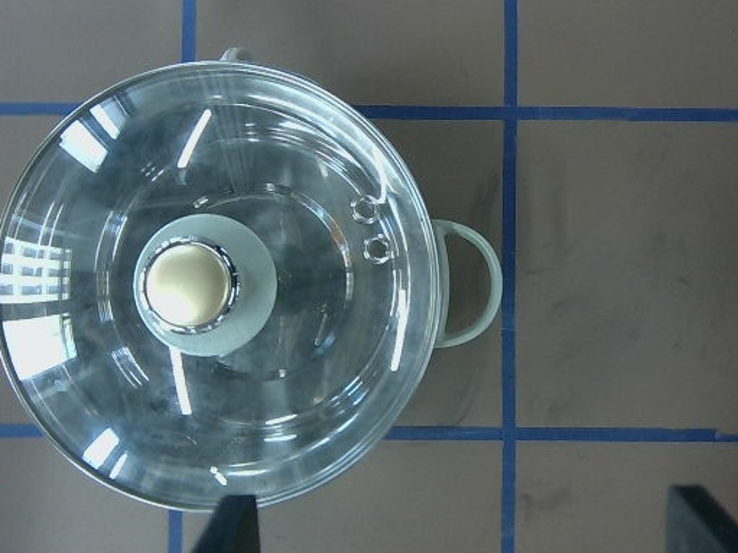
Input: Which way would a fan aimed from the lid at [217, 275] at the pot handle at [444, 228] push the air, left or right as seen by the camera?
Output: right
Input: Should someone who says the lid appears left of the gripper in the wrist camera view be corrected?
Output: no
